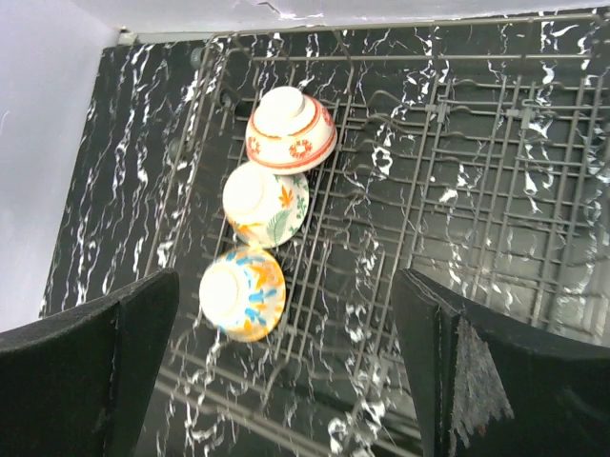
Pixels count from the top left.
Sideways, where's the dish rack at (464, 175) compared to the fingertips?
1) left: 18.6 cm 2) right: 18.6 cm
2) right: 18.6 cm
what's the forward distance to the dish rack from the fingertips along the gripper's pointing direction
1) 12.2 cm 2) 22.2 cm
2) 22.2 cm
